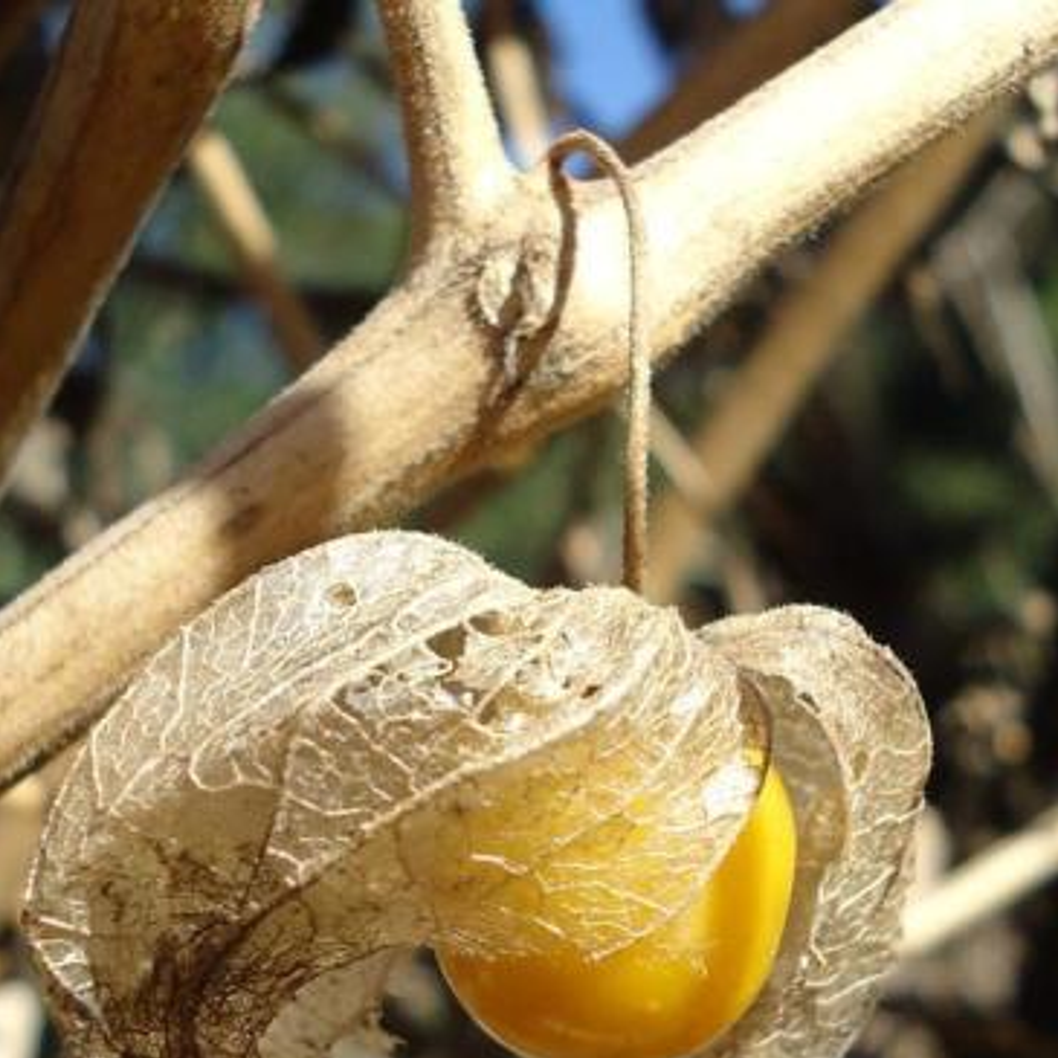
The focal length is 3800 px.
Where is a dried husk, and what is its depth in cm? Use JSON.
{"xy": [442, 839], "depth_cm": 17.4}
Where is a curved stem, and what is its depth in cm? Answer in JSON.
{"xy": [636, 334], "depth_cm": 16.6}
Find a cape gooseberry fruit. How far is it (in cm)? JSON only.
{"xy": [650, 969], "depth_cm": 17.9}
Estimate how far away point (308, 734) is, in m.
0.169
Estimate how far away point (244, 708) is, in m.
0.167
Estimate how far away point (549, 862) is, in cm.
17.6
